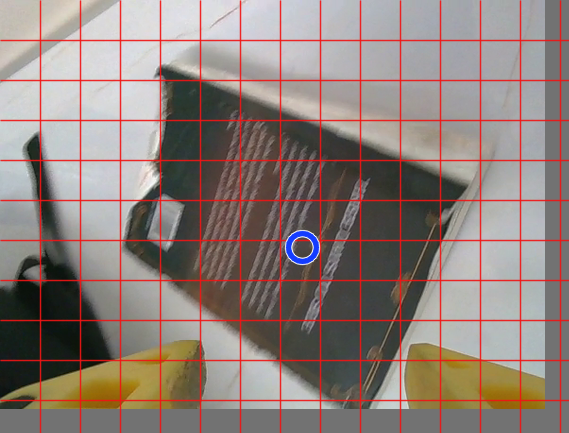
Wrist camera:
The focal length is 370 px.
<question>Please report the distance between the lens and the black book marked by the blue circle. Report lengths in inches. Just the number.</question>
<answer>7.8</answer>
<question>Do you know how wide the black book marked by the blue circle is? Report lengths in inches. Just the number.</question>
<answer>5.6</answer>
